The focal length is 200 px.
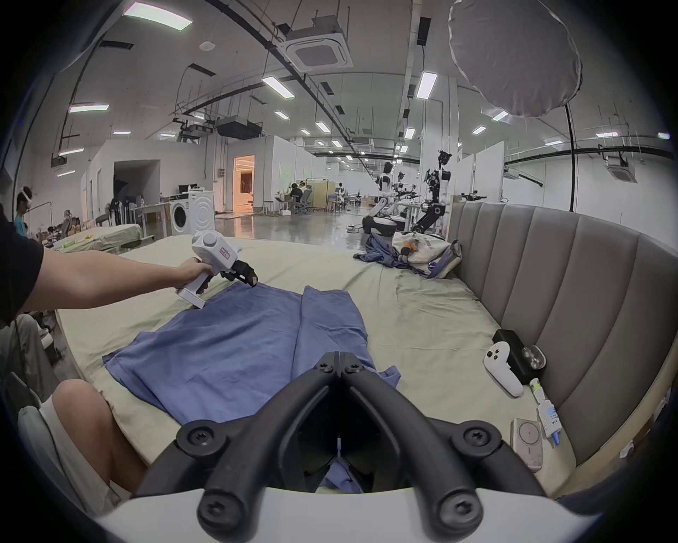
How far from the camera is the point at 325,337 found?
41.4cm

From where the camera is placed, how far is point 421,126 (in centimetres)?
515.4

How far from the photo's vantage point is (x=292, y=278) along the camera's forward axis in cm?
69.6

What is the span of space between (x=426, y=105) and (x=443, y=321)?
6.876m

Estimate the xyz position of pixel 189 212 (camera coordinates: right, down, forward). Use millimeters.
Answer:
(-2285, -902, 2447)

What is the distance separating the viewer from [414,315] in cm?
51.5

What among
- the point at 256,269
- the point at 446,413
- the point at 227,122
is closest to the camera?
the point at 446,413

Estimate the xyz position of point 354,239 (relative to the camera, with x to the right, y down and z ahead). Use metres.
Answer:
(0.296, -0.603, 3.742)

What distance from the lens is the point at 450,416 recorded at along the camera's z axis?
0.753ft

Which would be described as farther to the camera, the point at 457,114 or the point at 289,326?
the point at 457,114

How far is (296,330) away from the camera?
0.427m

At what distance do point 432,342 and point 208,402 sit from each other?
453 millimetres

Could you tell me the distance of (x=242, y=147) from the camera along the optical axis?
603.5cm

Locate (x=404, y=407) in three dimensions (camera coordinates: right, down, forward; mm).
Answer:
(25, 51, 62)

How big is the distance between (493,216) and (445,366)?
1.736ft

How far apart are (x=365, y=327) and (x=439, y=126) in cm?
668.7

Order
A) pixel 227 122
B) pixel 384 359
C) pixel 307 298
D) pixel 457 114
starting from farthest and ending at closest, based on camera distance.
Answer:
pixel 227 122, pixel 457 114, pixel 307 298, pixel 384 359

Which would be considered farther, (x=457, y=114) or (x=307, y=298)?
(x=457, y=114)

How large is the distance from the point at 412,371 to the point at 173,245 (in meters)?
1.434

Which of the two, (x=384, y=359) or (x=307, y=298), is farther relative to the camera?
(x=307, y=298)

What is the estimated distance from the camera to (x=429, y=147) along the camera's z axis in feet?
15.973

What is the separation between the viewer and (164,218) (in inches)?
104.67

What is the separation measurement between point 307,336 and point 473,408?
0.351m
